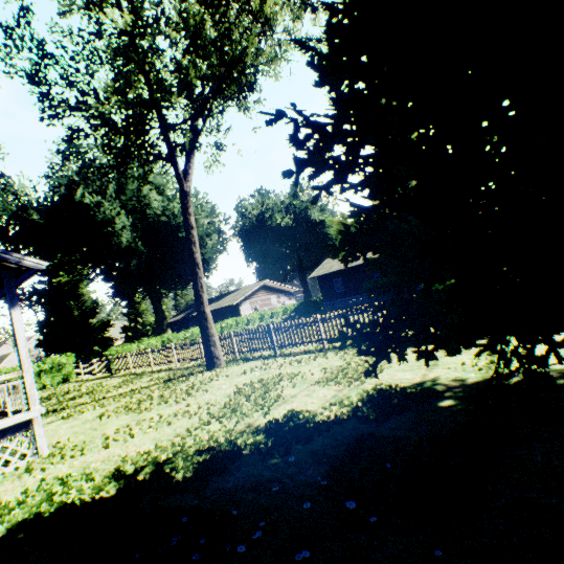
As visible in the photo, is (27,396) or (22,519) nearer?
(22,519)

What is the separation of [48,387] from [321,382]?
2684cm

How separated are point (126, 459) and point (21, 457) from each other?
4.01 m

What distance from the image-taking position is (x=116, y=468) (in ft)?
18.6

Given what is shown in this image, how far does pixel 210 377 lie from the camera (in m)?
13.1

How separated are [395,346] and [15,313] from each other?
8.47m

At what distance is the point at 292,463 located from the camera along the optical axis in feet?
15.0

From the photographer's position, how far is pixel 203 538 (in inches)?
130

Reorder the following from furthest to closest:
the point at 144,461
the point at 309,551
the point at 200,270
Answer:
the point at 200,270
the point at 144,461
the point at 309,551

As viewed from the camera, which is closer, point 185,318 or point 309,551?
point 309,551

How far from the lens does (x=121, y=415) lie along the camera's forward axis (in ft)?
32.4

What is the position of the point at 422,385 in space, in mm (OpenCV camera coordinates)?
(2562, 1903, 6215)

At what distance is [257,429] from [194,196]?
3130cm

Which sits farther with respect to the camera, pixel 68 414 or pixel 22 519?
pixel 68 414

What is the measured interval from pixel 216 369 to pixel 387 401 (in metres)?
9.78

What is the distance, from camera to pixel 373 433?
189 inches

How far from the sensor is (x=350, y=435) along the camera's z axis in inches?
198

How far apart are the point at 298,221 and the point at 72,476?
52.0m

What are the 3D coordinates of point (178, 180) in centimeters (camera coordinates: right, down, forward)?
(-486, -474, 1559)

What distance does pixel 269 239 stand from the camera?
5449cm

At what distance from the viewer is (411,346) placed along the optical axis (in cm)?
1022

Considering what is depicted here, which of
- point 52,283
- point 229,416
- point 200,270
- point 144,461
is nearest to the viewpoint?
point 144,461

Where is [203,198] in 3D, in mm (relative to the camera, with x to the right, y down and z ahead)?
(-7940, -8418, 33622)
